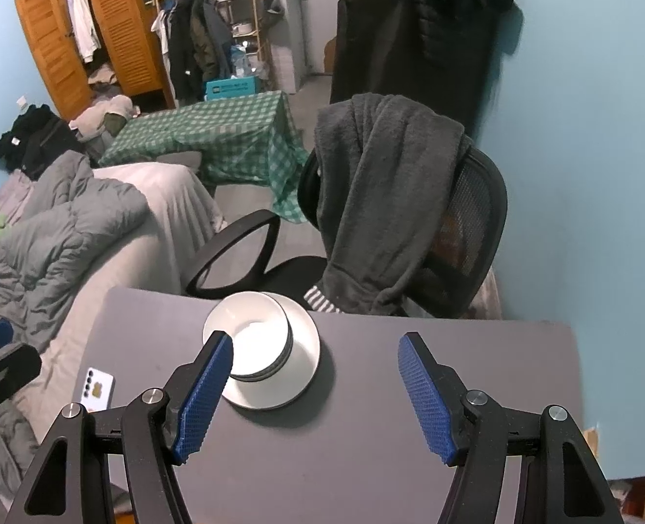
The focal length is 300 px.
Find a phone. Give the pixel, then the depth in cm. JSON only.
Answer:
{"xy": [97, 387], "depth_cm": 38.4}

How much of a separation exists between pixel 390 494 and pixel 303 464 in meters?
0.125

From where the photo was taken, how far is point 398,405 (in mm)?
381

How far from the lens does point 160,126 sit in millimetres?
1439

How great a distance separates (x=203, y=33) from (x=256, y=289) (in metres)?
1.670

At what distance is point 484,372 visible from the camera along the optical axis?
0.394 meters

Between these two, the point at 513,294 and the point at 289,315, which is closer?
the point at 289,315

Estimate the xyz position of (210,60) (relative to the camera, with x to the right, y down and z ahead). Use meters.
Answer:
(-0.679, -1.226, 1.453)

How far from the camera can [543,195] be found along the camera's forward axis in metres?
0.531

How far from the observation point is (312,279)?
73.1 centimetres

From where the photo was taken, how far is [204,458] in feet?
1.117

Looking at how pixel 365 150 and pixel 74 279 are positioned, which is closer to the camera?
pixel 365 150

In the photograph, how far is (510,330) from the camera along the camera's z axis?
1.396 ft

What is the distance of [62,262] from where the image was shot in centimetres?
69.2

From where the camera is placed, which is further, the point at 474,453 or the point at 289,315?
the point at 289,315

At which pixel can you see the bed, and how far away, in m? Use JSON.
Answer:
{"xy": [84, 238], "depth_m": 0.731}

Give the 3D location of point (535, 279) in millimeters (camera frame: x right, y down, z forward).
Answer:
(491, 38, 571)

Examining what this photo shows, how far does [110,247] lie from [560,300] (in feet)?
4.125

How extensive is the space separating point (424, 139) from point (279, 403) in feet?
1.415
